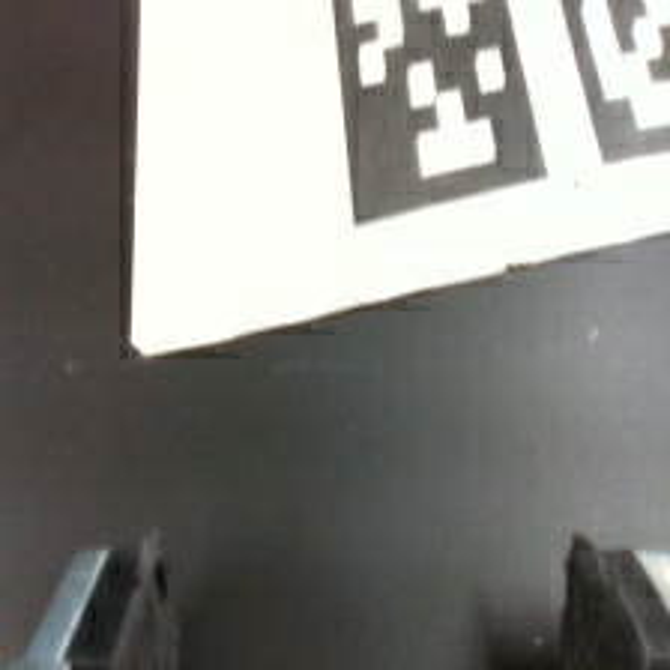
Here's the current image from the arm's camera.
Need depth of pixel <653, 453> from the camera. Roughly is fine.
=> The depth is 10 centimeters.
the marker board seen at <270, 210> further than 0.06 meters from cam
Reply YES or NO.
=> YES
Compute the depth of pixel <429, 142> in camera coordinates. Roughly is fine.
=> About 12 centimeters.
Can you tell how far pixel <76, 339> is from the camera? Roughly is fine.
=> Its depth is about 11 centimeters.
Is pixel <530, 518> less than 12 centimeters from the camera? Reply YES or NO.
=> YES
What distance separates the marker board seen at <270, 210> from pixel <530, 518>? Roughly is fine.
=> ~7 centimeters
